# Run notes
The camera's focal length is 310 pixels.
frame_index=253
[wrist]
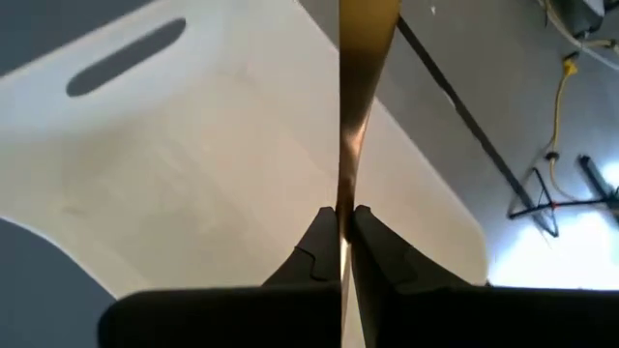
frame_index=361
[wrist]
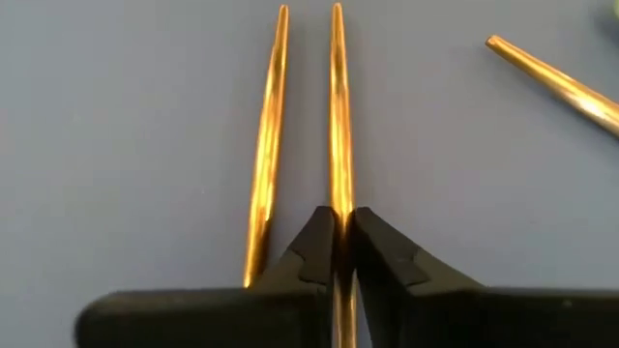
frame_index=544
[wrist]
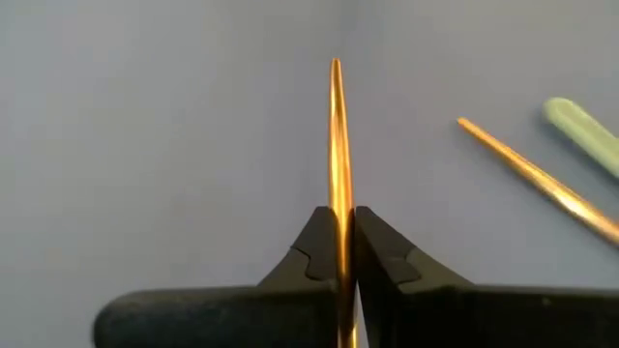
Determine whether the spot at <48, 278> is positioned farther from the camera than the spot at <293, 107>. no
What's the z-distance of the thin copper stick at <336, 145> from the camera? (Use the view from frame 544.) 170 millimetres
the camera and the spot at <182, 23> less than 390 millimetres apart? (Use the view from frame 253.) yes
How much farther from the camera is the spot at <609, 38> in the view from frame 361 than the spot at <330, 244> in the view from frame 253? 27 millimetres
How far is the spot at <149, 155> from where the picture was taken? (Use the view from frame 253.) 183 millimetres
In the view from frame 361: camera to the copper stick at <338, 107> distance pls 97 millimetres
